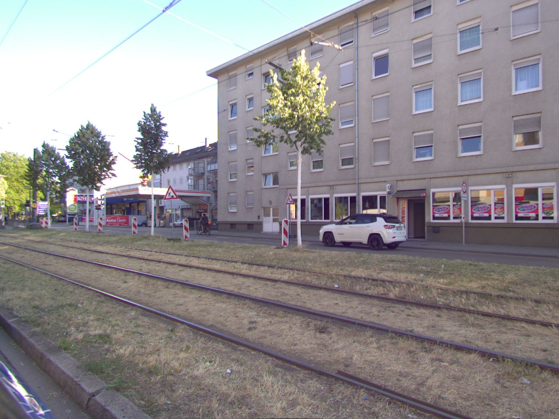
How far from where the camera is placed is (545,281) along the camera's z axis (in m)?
6.77

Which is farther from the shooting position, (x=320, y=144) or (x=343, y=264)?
(x=320, y=144)

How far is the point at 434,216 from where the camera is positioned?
19941 mm

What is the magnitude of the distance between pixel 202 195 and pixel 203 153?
1370cm

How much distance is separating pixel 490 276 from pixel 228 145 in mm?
26896

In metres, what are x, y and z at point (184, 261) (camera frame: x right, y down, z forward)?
(-3.06, 1.63, 11.34)

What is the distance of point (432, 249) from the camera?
16340 millimetres

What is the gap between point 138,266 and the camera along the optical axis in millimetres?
10276

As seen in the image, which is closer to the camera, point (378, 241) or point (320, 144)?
point (320, 144)

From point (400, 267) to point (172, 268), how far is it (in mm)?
6230

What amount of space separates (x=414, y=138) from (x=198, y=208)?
154 ft

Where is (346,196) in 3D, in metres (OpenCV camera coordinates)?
(4.49, -0.89, 23.31)

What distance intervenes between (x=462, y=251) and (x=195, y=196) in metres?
42.7

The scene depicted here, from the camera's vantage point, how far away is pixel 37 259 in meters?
12.3

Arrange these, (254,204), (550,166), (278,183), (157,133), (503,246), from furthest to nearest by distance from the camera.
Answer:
(254,204), (278,183), (157,133), (503,246), (550,166)

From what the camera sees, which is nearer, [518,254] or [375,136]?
[518,254]

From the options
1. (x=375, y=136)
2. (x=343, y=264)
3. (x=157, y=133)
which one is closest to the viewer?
(x=343, y=264)

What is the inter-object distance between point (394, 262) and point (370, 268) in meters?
1.42

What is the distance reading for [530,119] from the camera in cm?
1635

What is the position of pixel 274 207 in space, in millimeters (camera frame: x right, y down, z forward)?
(-353, -144, 27708)

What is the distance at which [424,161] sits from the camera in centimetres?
1967

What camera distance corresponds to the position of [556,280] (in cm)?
678

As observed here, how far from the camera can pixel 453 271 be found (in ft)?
26.7
